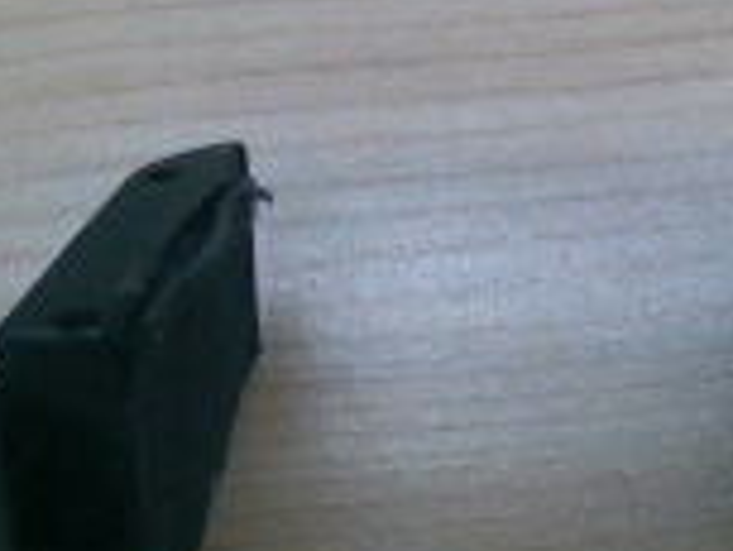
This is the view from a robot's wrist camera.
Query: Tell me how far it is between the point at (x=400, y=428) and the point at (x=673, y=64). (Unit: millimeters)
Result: about 54 mm
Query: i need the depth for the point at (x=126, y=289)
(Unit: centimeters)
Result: about 7 cm
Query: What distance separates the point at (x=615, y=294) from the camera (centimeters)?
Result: about 11 cm
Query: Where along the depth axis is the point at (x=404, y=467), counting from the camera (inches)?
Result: about 4 in
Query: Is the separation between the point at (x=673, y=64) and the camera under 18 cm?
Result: yes
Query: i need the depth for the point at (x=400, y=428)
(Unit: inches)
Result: about 4 in
